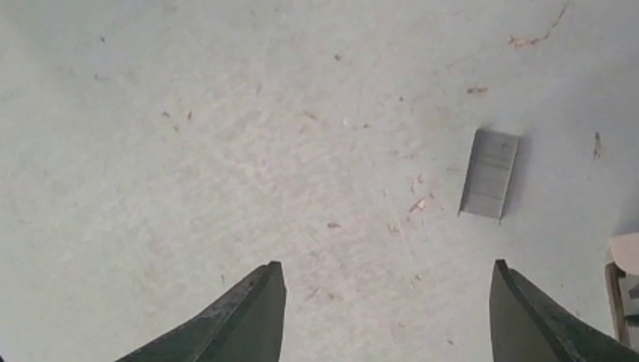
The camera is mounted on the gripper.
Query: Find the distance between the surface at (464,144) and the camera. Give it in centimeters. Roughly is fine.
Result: 19 centimeters
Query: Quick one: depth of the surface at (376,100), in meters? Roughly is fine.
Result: 0.19 meters
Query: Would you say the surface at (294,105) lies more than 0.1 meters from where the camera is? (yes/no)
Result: yes
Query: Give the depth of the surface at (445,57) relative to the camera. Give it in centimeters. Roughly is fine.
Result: 18 centimeters
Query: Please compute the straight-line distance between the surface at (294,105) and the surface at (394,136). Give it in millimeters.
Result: 33 millimeters
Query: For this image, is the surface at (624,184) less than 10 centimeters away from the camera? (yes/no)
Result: no
